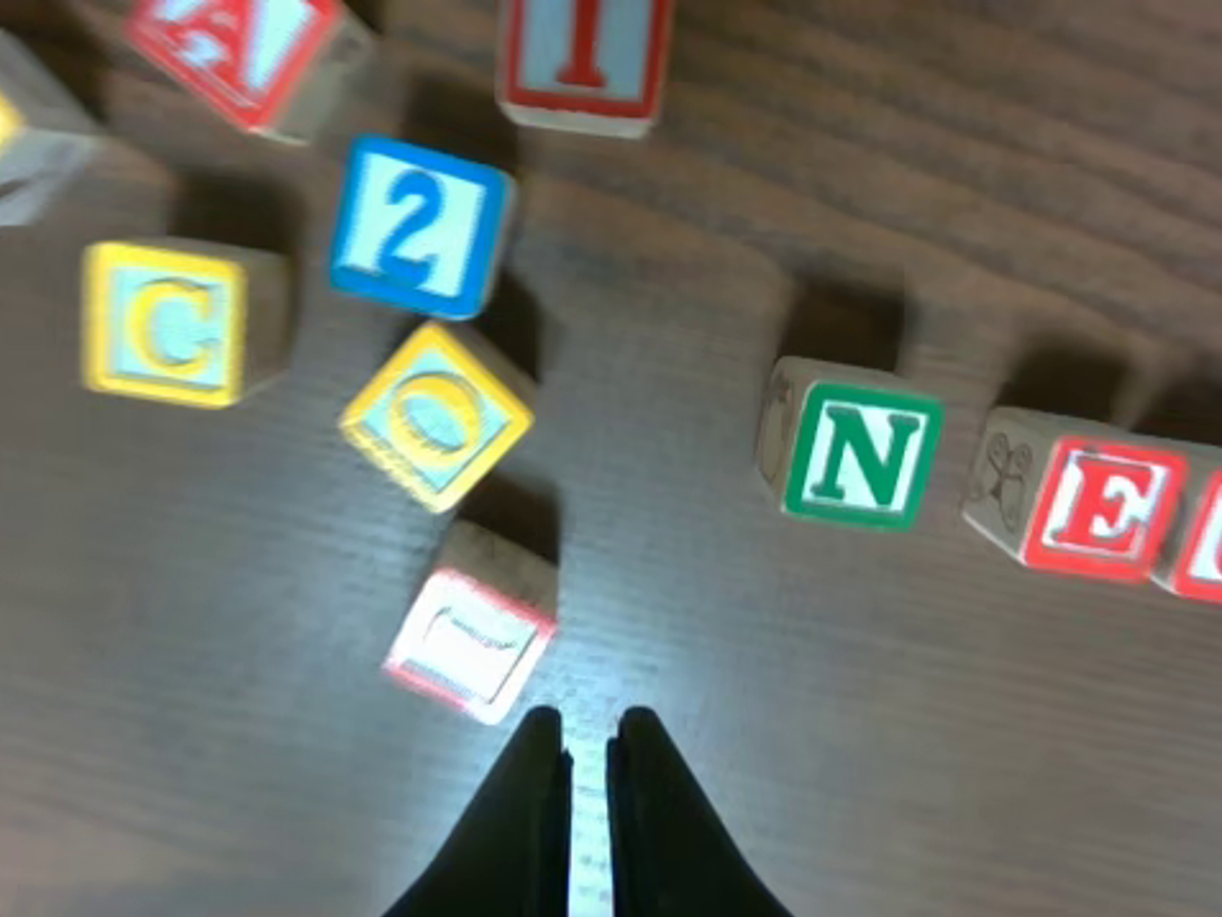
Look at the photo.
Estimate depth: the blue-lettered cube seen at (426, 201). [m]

about 0.159 m

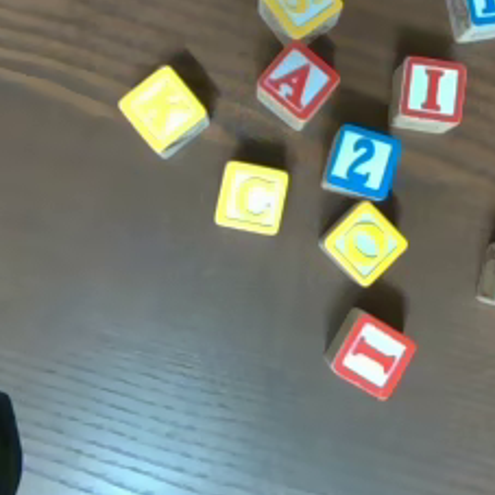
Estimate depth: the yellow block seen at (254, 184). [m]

about 0.326 m

